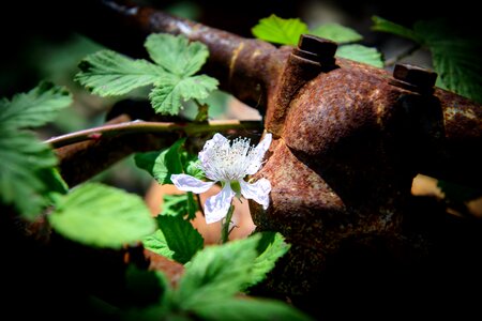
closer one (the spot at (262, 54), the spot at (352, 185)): the spot at (352, 185)
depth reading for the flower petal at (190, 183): 20.4 centimeters
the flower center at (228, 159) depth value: 20.5 centimeters
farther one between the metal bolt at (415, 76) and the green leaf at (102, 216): the metal bolt
